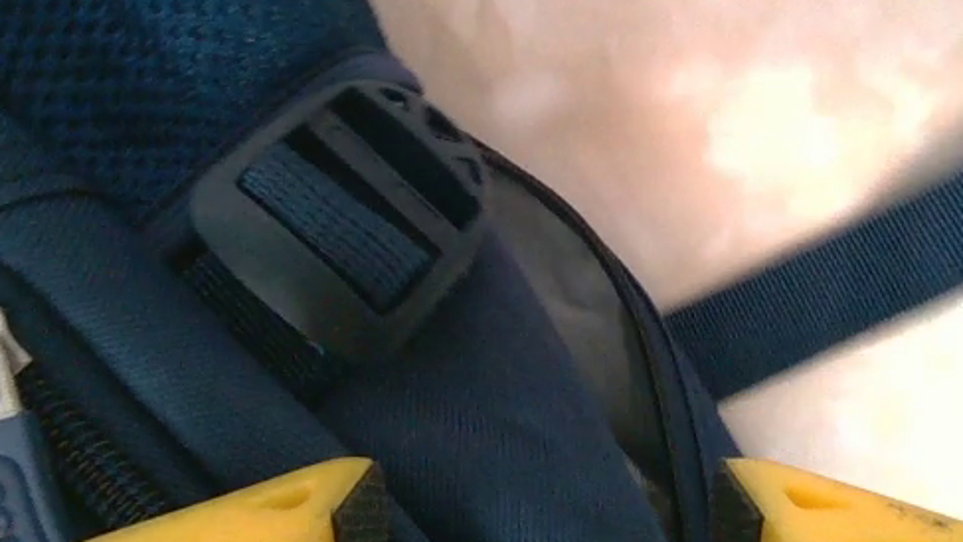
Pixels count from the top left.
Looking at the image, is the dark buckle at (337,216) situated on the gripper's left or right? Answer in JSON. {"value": "left"}
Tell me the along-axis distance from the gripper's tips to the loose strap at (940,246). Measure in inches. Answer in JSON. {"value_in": 3}
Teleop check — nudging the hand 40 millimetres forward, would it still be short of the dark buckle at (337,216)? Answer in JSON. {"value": false}
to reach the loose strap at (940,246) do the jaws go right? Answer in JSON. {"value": true}
